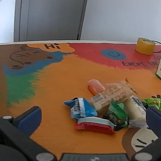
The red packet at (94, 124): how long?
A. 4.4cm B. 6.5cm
B.
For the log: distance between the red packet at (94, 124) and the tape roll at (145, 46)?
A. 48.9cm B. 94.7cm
A.
